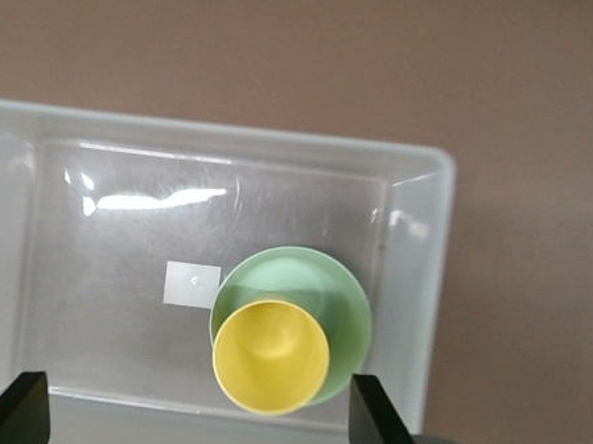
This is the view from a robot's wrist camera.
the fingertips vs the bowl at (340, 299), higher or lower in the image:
lower
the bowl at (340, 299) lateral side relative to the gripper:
right
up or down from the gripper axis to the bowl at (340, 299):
down
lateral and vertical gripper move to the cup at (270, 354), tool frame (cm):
3.8 to the right and 6.1 down
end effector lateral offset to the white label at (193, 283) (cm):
2.2 to the left
